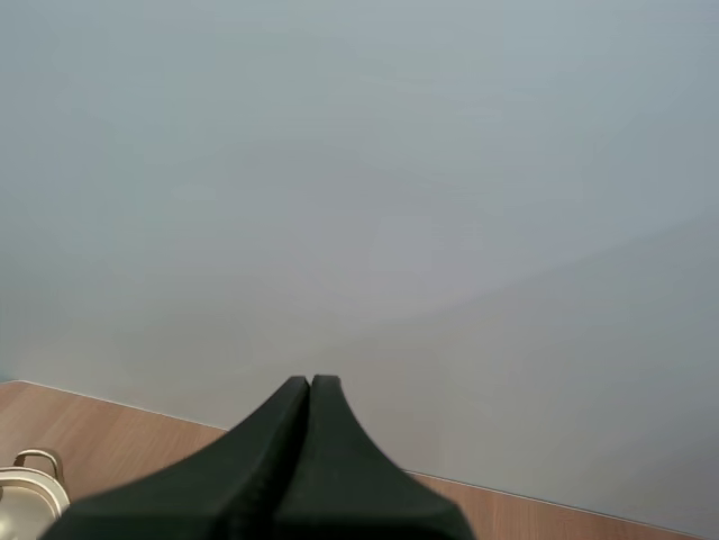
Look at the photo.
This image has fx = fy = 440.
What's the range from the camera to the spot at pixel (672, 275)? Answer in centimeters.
33.9

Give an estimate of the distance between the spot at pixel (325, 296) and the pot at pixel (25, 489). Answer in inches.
16.8

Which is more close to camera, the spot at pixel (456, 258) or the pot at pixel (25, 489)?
spot at pixel (456, 258)

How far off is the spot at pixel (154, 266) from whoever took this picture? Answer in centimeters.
44.9

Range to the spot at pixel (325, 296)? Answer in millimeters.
430

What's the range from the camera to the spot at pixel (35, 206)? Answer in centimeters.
43.2

